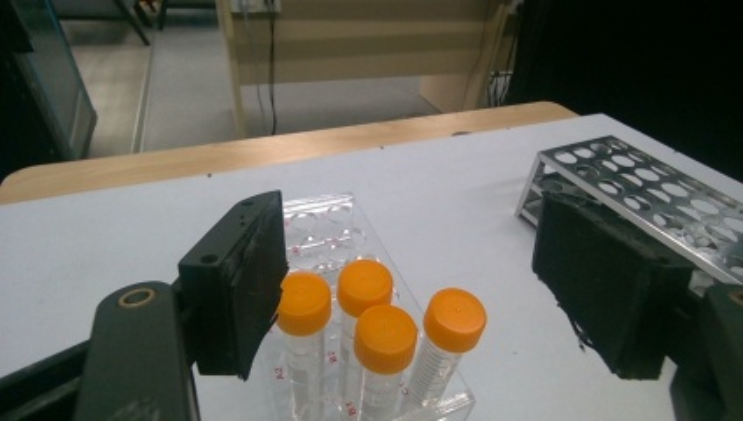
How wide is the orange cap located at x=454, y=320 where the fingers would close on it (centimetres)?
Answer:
2.0 centimetres
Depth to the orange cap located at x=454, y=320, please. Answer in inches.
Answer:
5.2 inches
